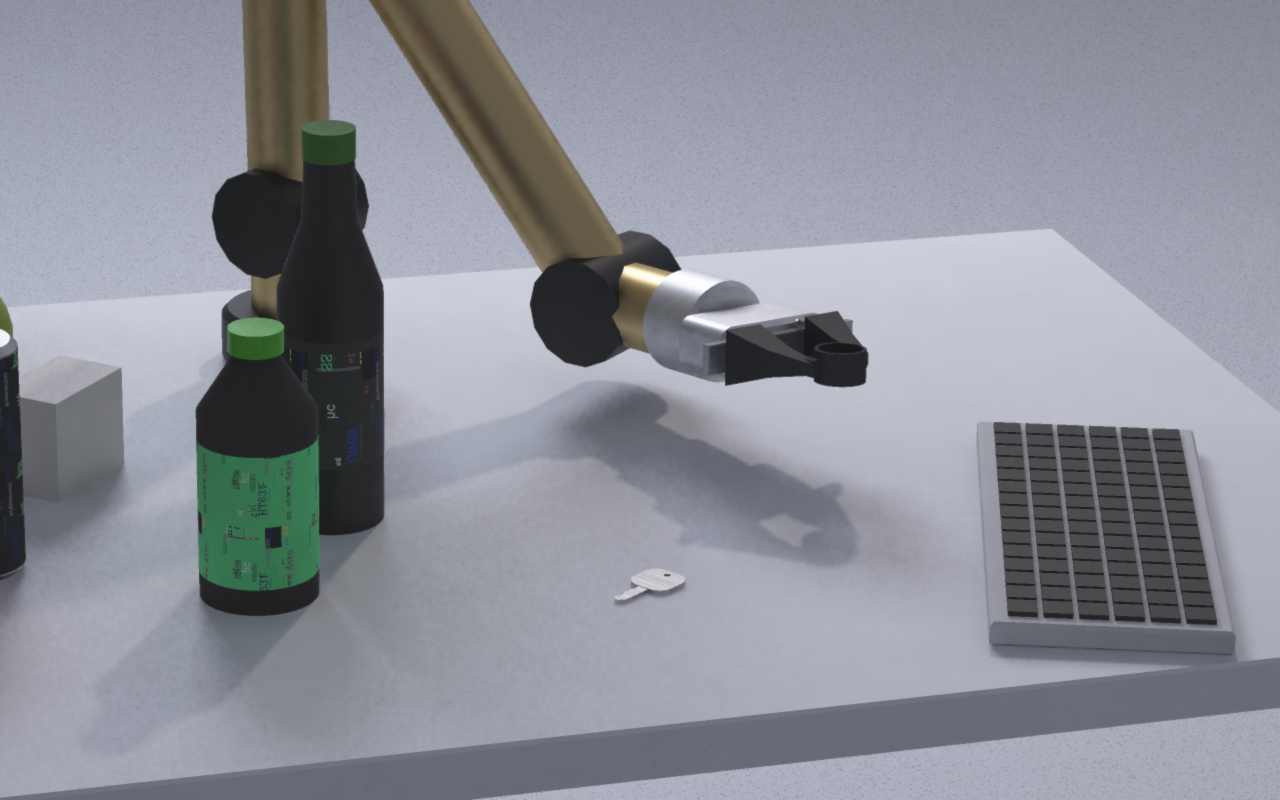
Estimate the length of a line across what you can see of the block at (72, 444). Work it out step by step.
True size: about 8.3 cm
Edges: (69, 357), (74, 493)
Size in pixels = sqrt((74 - 69)^2 + (493 - 357)^2) = 136 px
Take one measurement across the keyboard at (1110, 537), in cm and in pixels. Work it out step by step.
True size: about 13.0 cm
Edges: (982, 533), (1215, 542)
Size in pixels = sqrt((1215 - 982)^2 + (542 - 533)^2) = 233 px
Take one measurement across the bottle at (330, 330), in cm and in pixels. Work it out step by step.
True size: about 23.6 cm
Edges: (330, 120), (330, 534)
Size in pixels = 534 - 120 = 414 px
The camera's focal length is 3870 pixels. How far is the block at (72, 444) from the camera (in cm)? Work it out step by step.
Distance = focal length * true size / size in pixels = 3870 * 8.3 / 136 = 236.2 cm
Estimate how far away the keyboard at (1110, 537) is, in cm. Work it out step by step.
Distance = focal length * true size / size in pixels = 3870 * 13.0 / 233 = 215.9 cm
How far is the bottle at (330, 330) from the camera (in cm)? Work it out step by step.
Distance = focal length * true size / size in pixels = 3870 * 23.6 / 414 = 220.6 cm
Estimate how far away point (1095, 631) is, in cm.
205.9
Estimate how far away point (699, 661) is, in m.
2.040
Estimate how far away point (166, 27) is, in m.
5.687
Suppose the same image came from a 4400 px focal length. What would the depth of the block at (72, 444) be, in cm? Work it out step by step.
Distance = focal length * true size / size in pixels = 4400 * 8.3 / 136 = 268.5 cm
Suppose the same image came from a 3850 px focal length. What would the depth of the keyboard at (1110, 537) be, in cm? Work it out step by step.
Distance = focal length * true size / size in pixels = 3850 * 13.0 / 233 = 214.8 cm
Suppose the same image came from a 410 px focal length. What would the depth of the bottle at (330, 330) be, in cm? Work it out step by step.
Distance = focal length * true size / size in pixels = 410 * 23.6 / 414 = 23.4 cm
